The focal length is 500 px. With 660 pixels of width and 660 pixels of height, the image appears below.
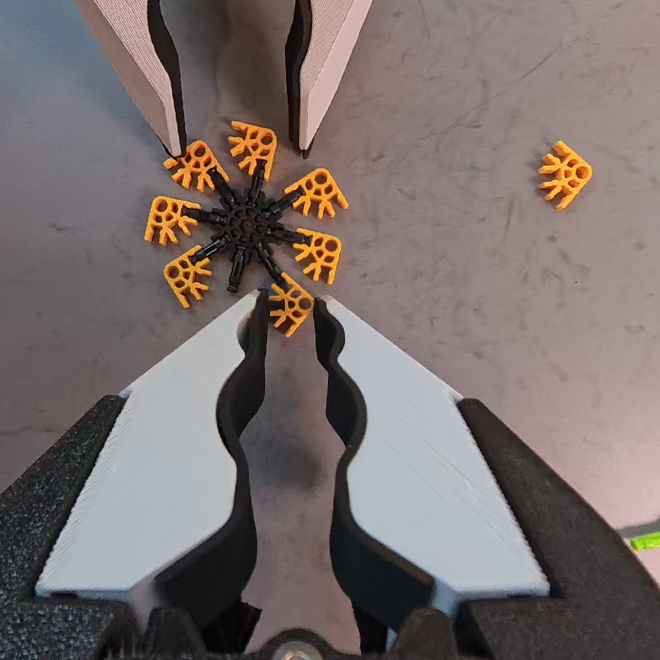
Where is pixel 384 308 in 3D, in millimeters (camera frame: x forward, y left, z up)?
(159, -16, 6)

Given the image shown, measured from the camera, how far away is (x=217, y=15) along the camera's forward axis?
0.155m

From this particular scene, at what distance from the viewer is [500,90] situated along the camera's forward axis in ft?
0.524

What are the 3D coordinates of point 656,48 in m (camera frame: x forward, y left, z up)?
(0.162, -0.097, 0.084)

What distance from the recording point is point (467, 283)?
16.0 centimetres

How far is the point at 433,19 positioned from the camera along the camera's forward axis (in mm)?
159

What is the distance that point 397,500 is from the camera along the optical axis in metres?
0.075

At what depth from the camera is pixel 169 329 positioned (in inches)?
6.11

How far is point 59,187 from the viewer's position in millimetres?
153

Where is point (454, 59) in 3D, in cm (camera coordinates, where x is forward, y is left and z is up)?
(15.9, -3.7, 8.2)

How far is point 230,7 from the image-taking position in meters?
0.155

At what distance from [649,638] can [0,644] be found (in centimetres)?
7.6

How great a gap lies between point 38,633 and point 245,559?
0.090 feet

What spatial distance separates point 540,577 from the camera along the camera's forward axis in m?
0.066
